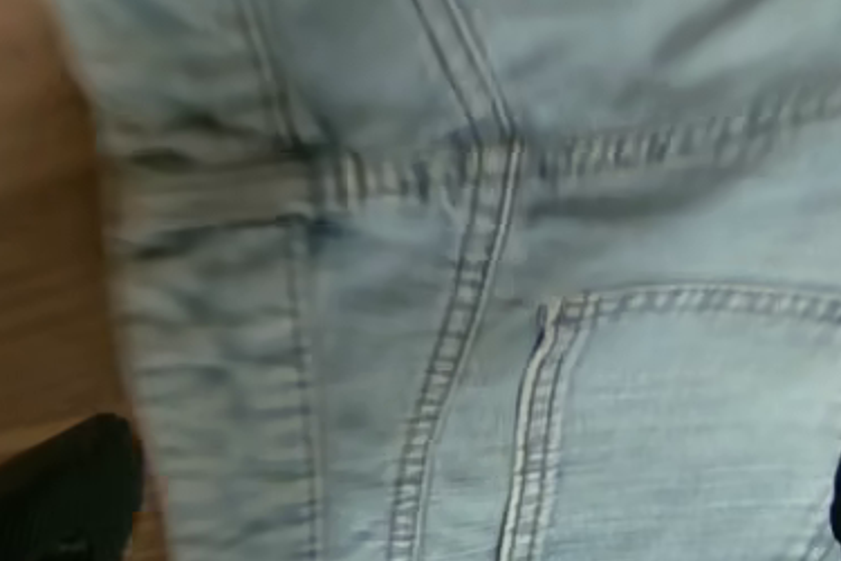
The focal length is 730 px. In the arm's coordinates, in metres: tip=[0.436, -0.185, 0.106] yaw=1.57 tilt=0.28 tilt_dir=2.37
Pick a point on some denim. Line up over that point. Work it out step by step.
Denim: pixel (653, 117)
Spot straight below the gripper: (411, 220)
Error right in the image ≈ 0.069 m
Error up in the image ≈ 0.028 m
Image right, in the arm's axes = (cos(yaw), sin(yaw)) = (cos(1.57), sin(1.57)) = (0.001, 1.000)
Image up, in the arm's axes = (-sin(yaw), cos(yaw)) = (-1.000, 0.001)
Move = error right × image right + error up × image up = 0.069 × (0.001, 1.000) + 0.028 × (-1.000, 0.001) = (-0.028, 0.069) m
New position = tip + move = (0.436, -0.185) + (-0.028, 0.069) = (0.408, -0.116) m
Distance to move = √((-0.028)² + 0.069²) = 0.074 m
Lined up already (within 0.02 m)? 0.074 ≥ 0.02, so no
